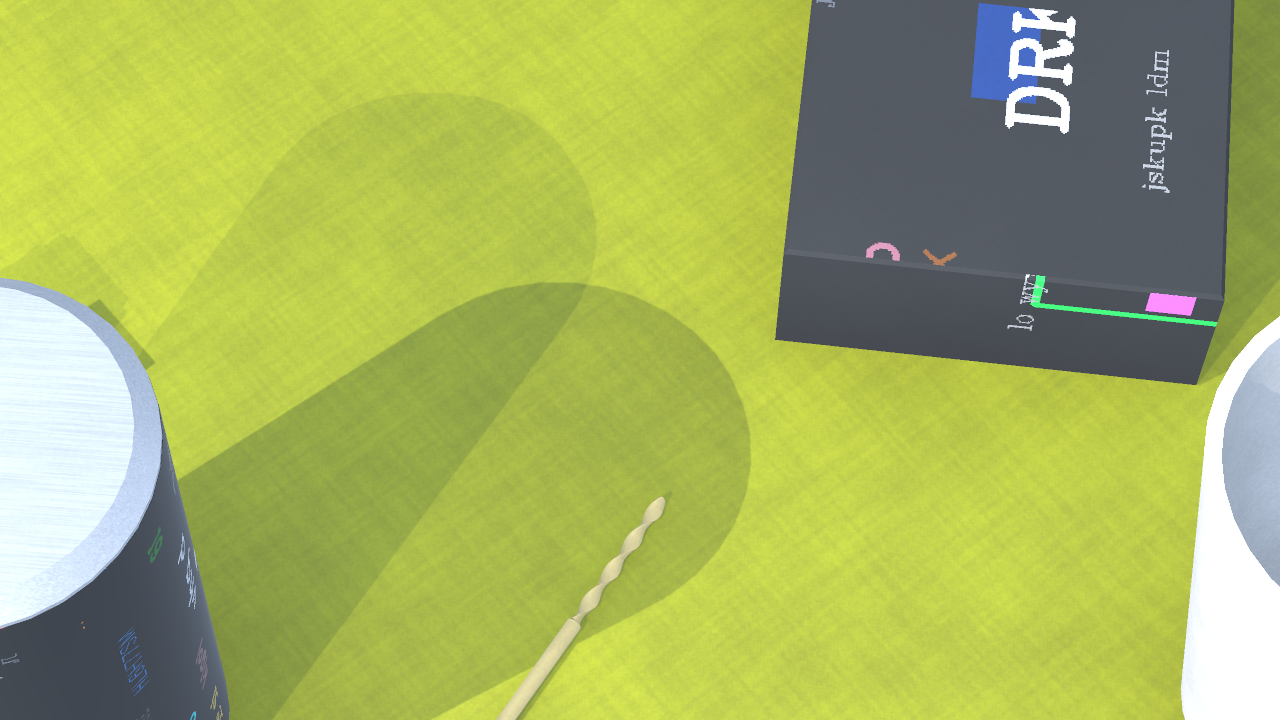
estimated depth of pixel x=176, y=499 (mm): 551
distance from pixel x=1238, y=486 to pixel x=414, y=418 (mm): 171
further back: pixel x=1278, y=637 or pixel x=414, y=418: pixel x=414, y=418
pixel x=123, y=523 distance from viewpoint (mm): 523
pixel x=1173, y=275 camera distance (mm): 646
